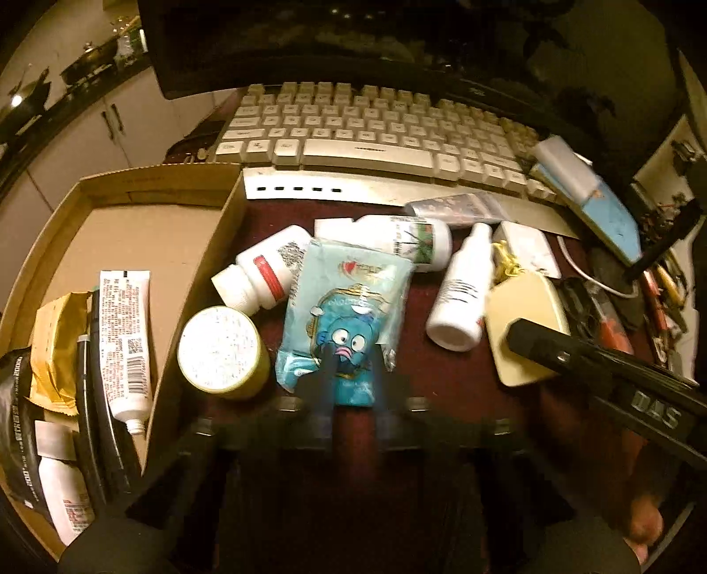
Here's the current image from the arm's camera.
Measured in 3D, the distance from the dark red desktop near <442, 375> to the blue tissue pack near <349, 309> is 0.067 metres.
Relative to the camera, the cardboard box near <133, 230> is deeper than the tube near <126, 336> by 0.055 metres.
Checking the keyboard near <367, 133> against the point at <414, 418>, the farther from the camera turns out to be the keyboard near <367, 133>.
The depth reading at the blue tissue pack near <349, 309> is 0.122 metres.
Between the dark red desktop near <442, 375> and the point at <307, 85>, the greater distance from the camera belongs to the point at <307, 85>.
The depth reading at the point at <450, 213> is 0.181 metres.
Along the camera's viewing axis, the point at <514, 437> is 0.064 metres out.
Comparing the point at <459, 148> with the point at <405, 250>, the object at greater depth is the point at <459, 148>.
